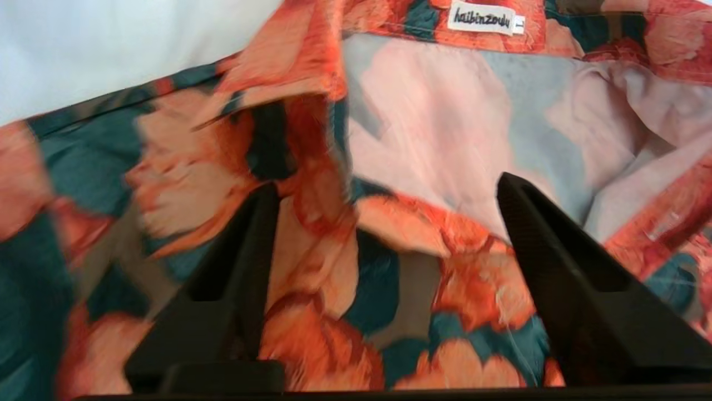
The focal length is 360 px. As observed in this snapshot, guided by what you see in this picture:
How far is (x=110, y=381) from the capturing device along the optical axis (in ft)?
0.451

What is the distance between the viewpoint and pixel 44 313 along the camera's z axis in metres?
0.134

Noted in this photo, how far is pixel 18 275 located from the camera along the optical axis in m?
0.132

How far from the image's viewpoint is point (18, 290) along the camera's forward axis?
13.2 centimetres

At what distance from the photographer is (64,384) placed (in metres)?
0.133

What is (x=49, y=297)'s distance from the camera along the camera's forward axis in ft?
0.441

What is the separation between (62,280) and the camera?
0.446 ft

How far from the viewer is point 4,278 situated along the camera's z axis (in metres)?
0.131
